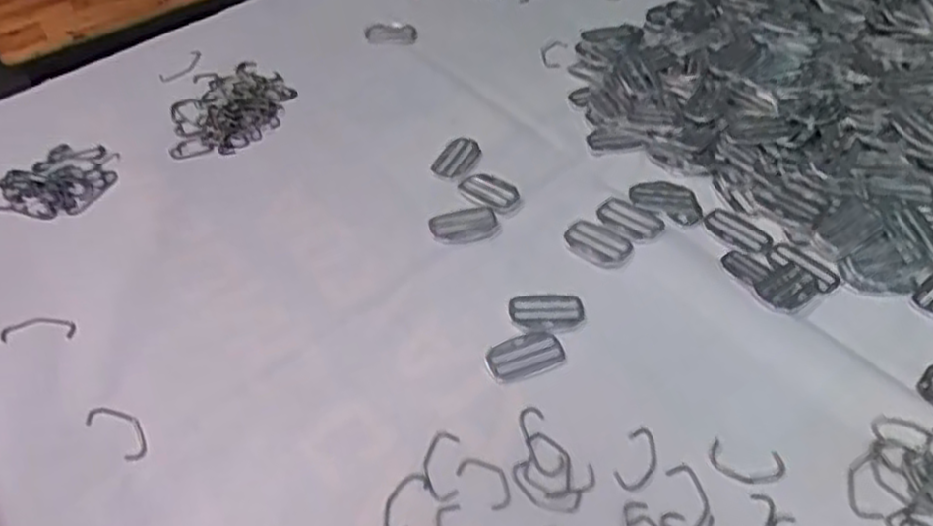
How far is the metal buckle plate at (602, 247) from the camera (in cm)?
49.5
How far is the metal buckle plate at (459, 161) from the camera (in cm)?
56.5
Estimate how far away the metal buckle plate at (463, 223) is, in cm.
51.2
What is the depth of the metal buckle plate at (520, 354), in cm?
44.4
